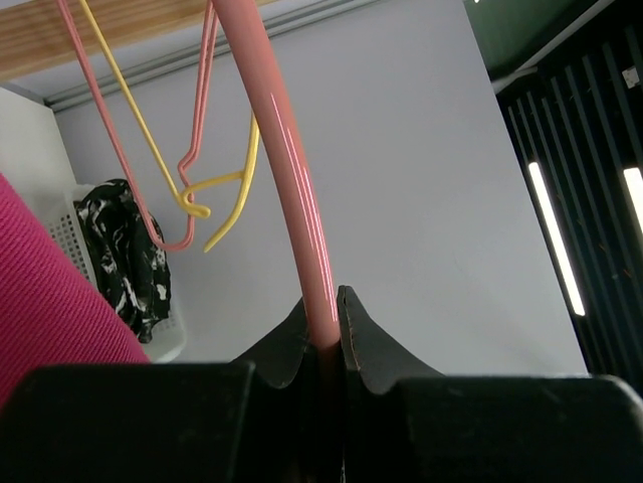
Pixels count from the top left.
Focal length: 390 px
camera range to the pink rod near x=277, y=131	84 mm
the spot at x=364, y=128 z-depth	851 mm
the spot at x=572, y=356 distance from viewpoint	845 mm
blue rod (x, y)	no blue rod visible
